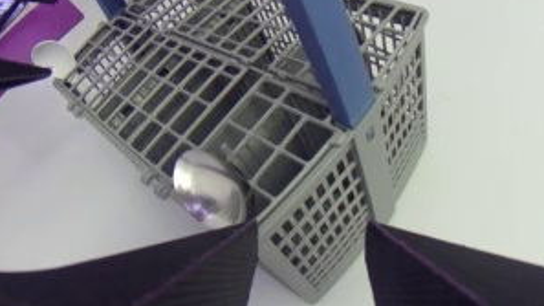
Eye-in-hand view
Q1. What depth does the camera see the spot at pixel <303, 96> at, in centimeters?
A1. Close to 18.6 centimeters.

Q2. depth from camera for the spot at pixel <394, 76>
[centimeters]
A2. Roughly 19.0 centimeters.

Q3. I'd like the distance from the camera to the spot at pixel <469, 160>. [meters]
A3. The spot at pixel <469, 160> sits about 0.269 meters away.

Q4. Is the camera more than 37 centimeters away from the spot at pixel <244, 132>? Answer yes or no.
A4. no

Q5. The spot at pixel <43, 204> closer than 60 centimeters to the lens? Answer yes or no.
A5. yes

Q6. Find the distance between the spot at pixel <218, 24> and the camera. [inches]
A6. Roughly 9.4 inches from the viewpoint.

